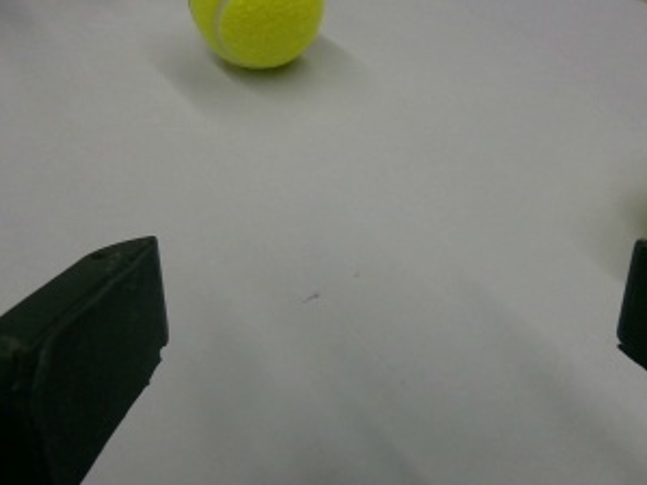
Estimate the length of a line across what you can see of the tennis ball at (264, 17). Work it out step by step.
Real size ≈ 6.0 cm
Endpoints: (193, 17), (319, 17)
Size in the image = 319 - 193 = 126 px
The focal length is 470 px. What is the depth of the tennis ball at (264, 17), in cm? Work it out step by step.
Depth = focal length · real size / size in the image = 470 · 6.0 / 126 = 22.4 cm
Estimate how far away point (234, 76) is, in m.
0.249
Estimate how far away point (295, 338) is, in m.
0.157
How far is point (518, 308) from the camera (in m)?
0.174
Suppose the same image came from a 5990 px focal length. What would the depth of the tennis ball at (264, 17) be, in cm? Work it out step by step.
Depth = focal length · real size / size in the image = 5990 · 6.0 / 126 = 285.2 cm
